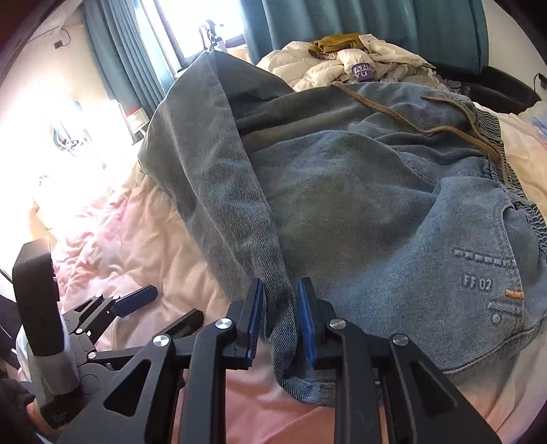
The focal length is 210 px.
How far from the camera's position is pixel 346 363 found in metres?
0.056

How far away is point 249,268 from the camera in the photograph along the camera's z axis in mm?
138

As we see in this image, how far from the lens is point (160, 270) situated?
8.19 inches

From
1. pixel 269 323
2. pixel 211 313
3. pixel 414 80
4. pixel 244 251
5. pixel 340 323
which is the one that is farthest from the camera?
pixel 414 80

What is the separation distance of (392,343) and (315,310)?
0.038 metres

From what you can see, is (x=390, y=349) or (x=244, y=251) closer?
(x=390, y=349)

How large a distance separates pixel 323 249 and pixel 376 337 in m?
0.090

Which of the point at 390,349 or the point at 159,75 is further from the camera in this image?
the point at 159,75

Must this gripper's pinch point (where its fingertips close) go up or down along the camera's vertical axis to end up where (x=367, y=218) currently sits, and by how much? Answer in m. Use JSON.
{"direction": "up", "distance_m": 0.045}

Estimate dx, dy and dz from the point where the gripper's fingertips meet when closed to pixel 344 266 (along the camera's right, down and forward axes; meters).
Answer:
(0.048, -0.009, 0.017)

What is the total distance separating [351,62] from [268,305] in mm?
970

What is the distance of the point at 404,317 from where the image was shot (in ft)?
0.324

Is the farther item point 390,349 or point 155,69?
point 155,69

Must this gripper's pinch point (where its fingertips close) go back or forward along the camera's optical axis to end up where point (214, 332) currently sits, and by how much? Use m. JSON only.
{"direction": "back", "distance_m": 0.058}

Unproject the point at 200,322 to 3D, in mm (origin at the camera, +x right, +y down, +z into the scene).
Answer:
(-71, 85, 168)

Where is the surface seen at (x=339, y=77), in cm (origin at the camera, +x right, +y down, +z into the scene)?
(27.8, -68.7, 73.0)

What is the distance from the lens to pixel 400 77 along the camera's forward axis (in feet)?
2.088

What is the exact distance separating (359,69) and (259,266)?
936 mm

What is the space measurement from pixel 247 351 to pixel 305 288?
0.155 ft

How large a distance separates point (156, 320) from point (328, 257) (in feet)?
0.570

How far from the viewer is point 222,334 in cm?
7.1

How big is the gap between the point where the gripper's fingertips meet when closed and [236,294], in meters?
0.038

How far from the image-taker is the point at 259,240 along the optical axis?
0.455 feet

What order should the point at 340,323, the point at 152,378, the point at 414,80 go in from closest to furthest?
the point at 152,378, the point at 340,323, the point at 414,80

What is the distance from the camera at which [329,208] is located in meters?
0.168

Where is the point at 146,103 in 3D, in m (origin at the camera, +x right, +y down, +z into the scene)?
(-1.149, -1.096, 1.308)

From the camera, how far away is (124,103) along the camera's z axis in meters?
1.244
